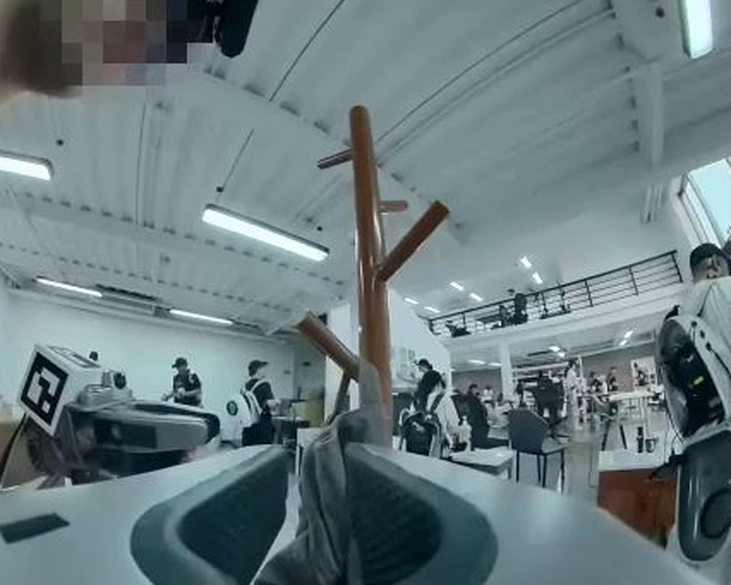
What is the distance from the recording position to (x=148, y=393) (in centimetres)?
349.5

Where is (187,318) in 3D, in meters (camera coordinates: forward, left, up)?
(4.230, 3.376, -0.443)

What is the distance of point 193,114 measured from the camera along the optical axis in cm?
130.0

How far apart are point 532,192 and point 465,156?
0.839 meters

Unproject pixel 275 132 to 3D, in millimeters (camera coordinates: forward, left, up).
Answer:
(1476, 537, 1036)

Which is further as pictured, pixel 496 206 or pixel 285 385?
pixel 285 385

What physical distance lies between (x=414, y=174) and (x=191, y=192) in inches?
75.81

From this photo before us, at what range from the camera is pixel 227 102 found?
1.219 metres

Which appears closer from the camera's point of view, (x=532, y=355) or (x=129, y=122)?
(x=129, y=122)

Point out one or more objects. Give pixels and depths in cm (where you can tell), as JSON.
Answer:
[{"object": "rack", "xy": [366, 259], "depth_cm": 28.5}, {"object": "cap", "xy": [309, 558]}]

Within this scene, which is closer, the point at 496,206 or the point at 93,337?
the point at 496,206

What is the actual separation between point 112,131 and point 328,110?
156.3 cm

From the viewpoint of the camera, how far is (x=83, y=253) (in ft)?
7.889

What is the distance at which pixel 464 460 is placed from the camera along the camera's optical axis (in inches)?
69.71

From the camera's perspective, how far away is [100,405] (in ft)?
0.493

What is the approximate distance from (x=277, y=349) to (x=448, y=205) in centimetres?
421.9

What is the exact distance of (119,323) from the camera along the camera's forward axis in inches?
134.19

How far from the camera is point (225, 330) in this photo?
4.635 m
